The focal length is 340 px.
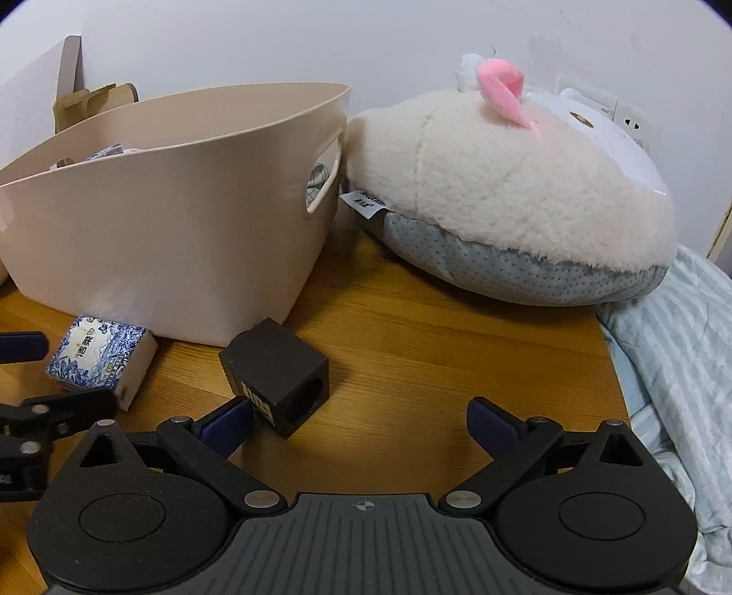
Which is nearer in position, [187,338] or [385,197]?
[187,338]

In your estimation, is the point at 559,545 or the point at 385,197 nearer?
the point at 559,545

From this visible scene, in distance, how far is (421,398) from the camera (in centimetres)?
16.9

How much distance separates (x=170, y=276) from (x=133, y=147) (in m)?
0.270

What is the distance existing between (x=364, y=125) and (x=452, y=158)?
8.2 cm

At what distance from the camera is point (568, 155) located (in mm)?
131

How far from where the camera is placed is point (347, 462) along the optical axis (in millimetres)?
143

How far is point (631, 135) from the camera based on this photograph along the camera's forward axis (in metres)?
0.302

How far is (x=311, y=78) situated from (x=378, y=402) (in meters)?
0.408

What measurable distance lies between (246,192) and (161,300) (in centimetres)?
7.3

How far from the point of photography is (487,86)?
0.129 m

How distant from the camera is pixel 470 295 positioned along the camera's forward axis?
230 mm

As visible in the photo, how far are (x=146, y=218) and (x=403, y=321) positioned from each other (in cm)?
15.2

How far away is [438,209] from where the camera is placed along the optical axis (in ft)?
0.542

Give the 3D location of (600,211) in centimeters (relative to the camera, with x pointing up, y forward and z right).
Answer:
(5.4, 13.2, 11.4)

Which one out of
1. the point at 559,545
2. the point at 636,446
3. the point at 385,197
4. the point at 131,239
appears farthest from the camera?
the point at 385,197

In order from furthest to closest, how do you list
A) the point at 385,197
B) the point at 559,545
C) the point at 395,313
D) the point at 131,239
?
the point at 395,313
the point at 385,197
the point at 131,239
the point at 559,545

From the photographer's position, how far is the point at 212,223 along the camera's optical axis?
114mm

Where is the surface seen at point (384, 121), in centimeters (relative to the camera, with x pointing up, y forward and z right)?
(12.6, 19.0, 1.1)

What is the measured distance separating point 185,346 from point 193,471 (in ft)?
0.441

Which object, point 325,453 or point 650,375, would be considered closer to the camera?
point 325,453

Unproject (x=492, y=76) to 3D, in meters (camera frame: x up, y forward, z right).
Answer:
(0.119, 0.126, 0.061)

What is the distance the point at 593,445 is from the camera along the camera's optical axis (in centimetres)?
6.9
